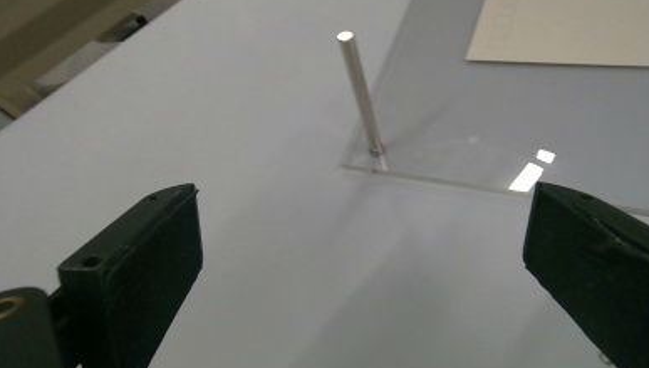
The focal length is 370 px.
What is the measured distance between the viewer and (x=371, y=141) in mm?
181

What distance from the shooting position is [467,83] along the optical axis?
0.194 m

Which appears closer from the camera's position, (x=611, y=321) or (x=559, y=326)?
(x=611, y=321)

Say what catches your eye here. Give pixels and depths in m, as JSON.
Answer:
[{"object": "metal pin", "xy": [361, 91], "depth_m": 0.156}]

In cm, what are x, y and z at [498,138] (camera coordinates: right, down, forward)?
(8.2, -2.1, 17.0)

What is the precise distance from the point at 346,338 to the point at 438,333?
0.035 metres

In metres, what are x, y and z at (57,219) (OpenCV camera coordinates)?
(-0.174, 0.023, 0.235)

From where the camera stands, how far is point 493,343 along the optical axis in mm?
128

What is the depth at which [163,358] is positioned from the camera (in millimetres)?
161

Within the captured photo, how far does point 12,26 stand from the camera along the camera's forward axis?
106.9cm

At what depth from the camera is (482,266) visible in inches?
5.61

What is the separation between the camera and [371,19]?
24.9 centimetres

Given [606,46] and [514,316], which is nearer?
[514,316]

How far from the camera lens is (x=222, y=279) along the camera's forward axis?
173 mm

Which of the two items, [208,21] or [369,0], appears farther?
[208,21]

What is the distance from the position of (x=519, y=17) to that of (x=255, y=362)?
22.6 centimetres

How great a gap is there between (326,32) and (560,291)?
225 millimetres

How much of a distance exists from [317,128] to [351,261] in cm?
8.3
